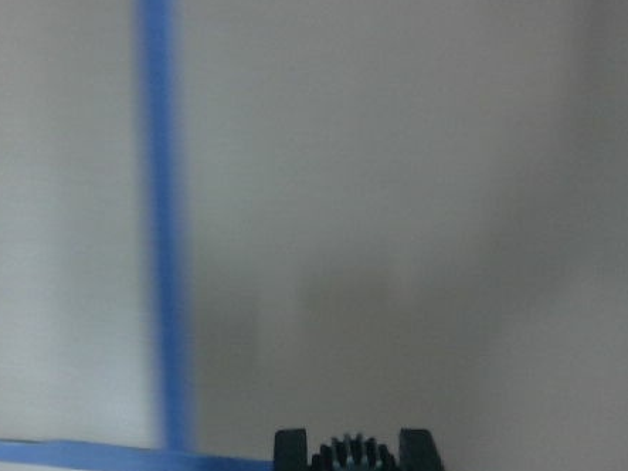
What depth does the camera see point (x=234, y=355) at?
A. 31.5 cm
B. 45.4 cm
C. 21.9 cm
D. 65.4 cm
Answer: C
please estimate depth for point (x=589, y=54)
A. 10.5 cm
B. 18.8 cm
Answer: B
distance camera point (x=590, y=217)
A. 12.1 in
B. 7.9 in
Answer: B
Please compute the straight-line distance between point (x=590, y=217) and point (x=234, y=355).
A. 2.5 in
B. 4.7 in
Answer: B
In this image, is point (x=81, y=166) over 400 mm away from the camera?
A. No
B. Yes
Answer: A
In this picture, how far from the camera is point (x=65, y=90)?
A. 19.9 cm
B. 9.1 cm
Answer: A
